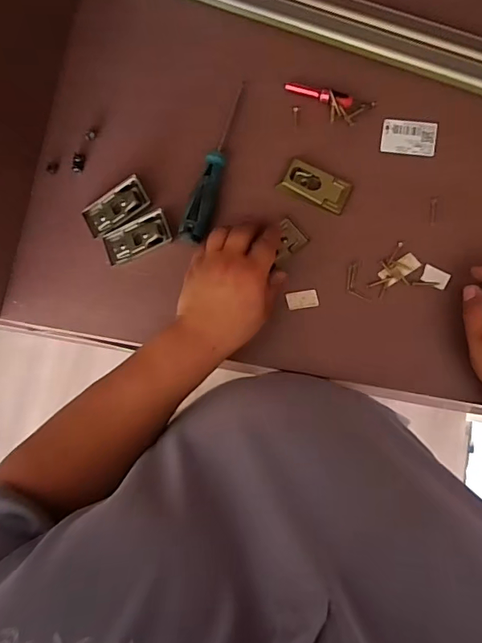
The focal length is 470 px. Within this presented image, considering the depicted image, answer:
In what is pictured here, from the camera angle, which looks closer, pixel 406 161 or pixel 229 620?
pixel 229 620

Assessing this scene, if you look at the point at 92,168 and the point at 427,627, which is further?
the point at 92,168

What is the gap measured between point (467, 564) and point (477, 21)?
0.705 m

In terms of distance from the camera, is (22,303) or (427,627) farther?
(22,303)

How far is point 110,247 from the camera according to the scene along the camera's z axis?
56.0cm

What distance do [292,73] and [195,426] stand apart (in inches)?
17.02

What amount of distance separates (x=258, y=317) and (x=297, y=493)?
0.206m

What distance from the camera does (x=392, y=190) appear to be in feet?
1.749

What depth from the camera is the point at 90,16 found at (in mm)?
603

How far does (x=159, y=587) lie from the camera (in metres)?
0.243

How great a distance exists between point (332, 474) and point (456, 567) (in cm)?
9.5

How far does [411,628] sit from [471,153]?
0.492 metres

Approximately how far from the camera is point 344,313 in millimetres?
523

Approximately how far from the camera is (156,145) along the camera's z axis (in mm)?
607

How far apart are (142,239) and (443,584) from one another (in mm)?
444

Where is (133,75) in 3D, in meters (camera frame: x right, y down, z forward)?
(-0.139, -0.318, 0.607)

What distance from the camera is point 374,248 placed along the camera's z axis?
52.5 cm

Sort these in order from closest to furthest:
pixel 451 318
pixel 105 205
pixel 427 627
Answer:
1. pixel 427 627
2. pixel 451 318
3. pixel 105 205

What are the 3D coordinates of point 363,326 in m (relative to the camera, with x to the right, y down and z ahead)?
(0.136, 0.006, 0.519)

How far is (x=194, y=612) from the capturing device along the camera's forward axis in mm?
232

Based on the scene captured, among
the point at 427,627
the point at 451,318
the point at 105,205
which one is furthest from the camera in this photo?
the point at 105,205

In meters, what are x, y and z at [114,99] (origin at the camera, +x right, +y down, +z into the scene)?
(-0.163, -0.286, 0.603)

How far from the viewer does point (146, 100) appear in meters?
0.610
